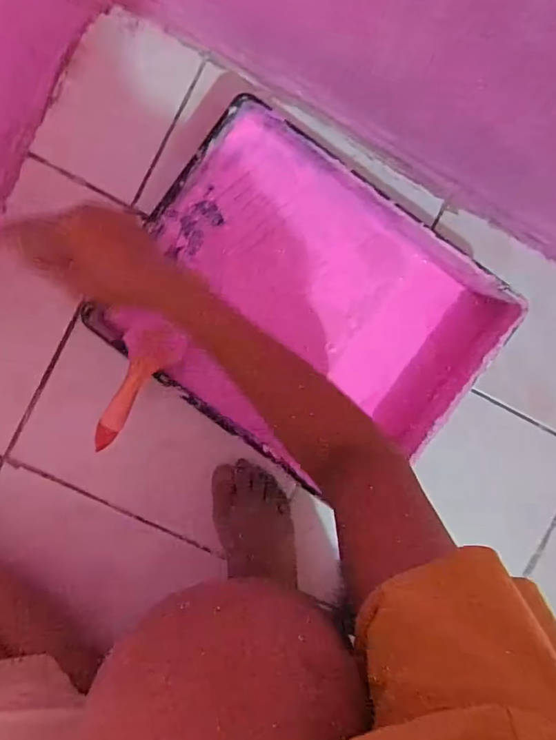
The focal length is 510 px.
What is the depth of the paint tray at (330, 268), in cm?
51.8
